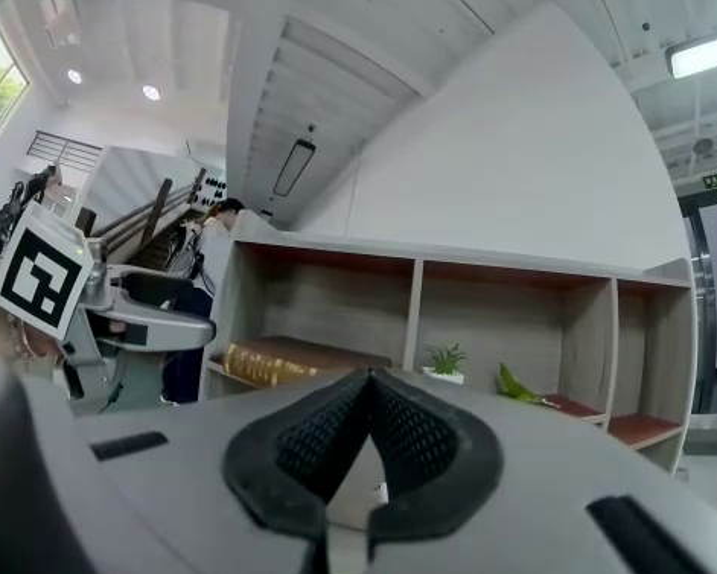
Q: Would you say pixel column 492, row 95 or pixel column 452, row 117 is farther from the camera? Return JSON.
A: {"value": "pixel column 452, row 117"}
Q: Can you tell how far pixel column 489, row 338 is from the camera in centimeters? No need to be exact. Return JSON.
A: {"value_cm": 37}
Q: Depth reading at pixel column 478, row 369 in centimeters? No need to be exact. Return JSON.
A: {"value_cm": 37}
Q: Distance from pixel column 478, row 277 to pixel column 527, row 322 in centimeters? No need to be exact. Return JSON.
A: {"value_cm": 14}
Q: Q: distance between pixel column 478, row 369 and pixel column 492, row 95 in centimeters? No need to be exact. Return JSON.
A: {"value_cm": 120}
